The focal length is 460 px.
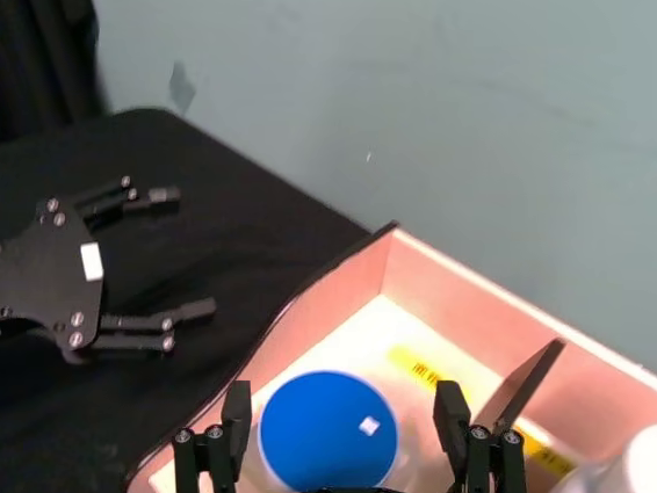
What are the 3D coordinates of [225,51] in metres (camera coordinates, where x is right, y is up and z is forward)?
(-0.121, 0.230, 0.537)

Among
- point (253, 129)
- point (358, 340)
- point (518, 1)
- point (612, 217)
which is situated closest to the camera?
point (358, 340)

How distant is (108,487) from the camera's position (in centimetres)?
27.6

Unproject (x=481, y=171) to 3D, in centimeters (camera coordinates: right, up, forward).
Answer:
(12.6, 6.2, 38.0)

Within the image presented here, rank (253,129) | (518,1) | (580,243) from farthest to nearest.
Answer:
(253,129) → (580,243) → (518,1)

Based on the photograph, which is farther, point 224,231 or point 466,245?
point 224,231

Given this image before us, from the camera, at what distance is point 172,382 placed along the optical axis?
13.24 inches

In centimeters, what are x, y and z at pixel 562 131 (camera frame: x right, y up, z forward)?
(16.4, 8.1, 32.2)

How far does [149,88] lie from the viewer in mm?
706

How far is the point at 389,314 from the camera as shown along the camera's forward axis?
11.46 inches

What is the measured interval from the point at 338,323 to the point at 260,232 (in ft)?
0.743

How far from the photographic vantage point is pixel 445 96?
0.372 metres

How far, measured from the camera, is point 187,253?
0.449 metres

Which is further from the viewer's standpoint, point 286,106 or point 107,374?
point 286,106

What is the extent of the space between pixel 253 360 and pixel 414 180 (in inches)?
10.45

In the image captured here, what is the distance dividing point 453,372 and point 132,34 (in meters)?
0.662

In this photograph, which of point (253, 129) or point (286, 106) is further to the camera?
point (253, 129)

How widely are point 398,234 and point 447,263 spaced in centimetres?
3.4

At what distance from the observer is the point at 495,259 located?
1.344ft

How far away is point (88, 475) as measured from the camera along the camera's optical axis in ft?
0.923

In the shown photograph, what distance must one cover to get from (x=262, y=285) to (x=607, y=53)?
312 millimetres

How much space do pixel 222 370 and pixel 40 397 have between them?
12.8cm

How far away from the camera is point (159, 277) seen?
41.9 centimetres
